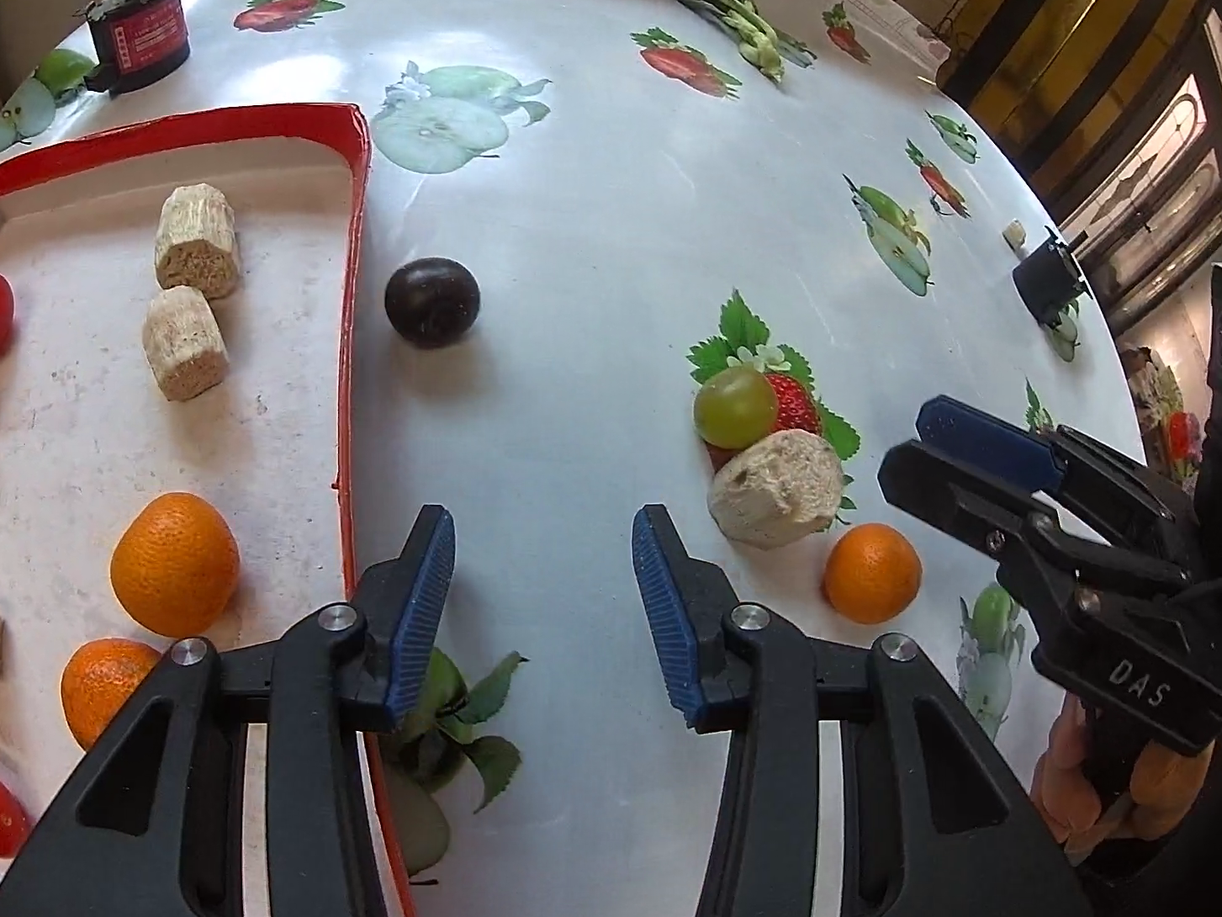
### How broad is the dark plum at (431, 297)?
About 2.8 centimeters.

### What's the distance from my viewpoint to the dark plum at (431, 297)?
About 14.3 centimeters.

